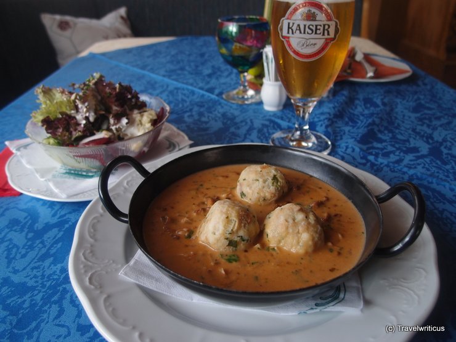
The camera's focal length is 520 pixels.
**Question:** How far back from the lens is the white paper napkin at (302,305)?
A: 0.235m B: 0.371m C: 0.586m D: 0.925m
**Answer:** B: 0.371m

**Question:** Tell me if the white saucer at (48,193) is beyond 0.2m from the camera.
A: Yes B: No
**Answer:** A: Yes

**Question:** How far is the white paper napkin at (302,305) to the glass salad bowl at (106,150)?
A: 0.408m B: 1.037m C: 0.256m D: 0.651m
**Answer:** C: 0.256m

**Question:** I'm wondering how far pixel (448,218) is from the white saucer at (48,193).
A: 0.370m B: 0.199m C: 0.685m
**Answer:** A: 0.370m

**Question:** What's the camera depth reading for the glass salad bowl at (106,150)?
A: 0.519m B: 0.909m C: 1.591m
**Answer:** A: 0.519m

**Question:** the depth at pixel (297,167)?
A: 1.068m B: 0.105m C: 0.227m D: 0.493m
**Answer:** D: 0.493m

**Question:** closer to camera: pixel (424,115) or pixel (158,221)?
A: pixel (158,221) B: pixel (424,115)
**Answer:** A: pixel (158,221)

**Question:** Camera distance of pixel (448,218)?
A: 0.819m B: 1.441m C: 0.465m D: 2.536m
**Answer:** C: 0.465m

